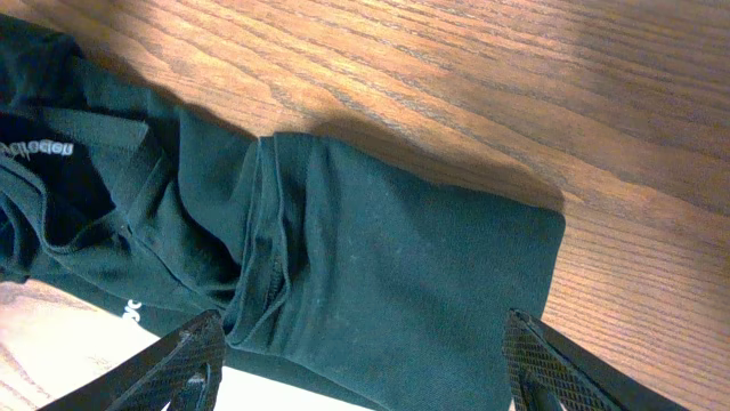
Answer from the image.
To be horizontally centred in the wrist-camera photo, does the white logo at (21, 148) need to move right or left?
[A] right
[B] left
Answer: [A] right
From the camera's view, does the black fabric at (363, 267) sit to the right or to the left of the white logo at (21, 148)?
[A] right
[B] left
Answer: [A] right
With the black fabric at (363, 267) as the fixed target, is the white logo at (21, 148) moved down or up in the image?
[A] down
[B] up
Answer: [A] down
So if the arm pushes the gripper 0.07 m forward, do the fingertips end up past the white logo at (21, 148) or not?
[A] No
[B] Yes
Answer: [A] No
